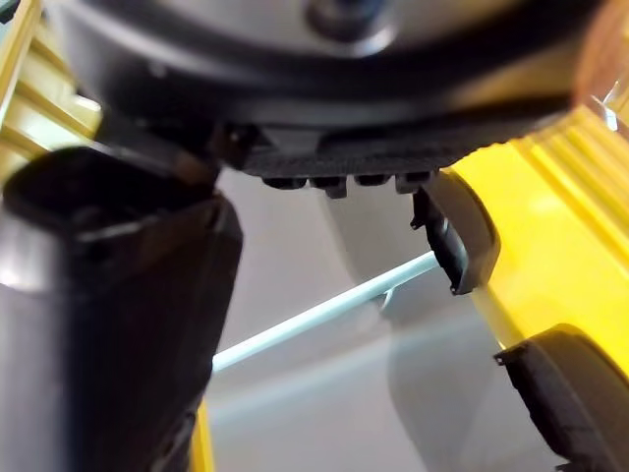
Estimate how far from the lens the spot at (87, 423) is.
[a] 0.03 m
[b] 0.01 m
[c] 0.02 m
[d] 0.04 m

d

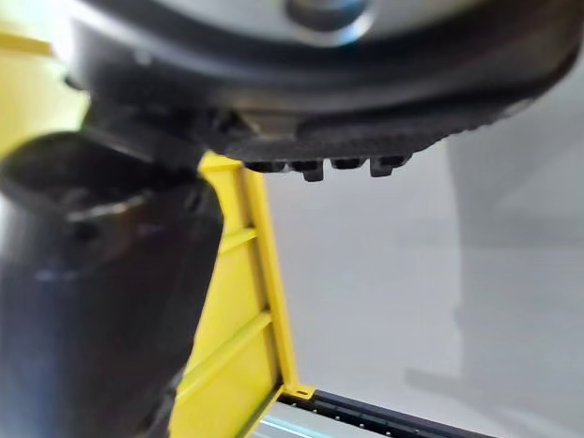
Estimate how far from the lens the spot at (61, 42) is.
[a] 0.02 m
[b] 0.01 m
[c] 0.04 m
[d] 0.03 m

c

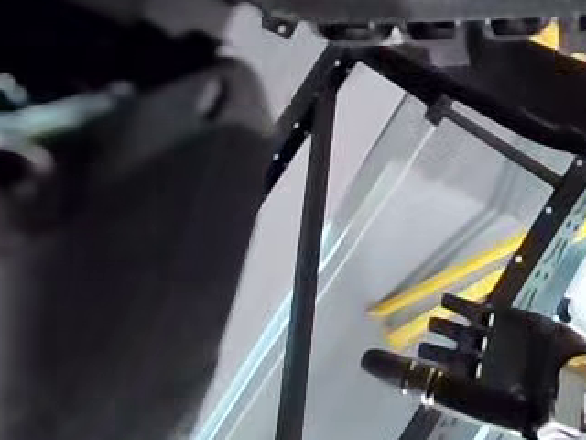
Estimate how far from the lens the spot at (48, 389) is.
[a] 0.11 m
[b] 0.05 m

b

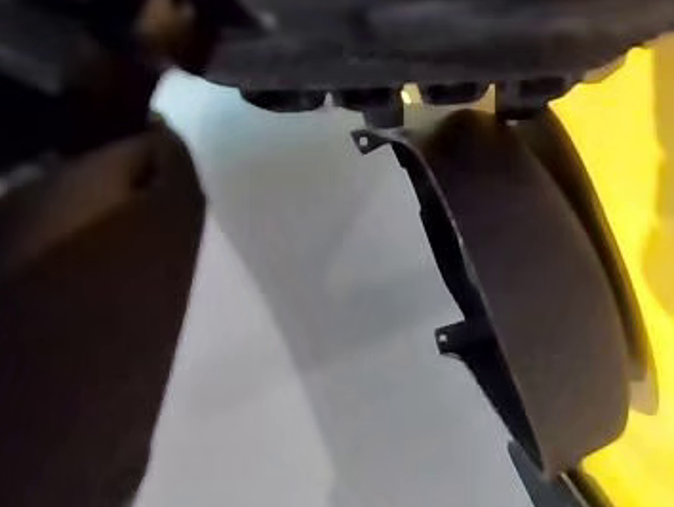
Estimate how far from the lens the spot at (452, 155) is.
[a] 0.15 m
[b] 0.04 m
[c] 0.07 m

a

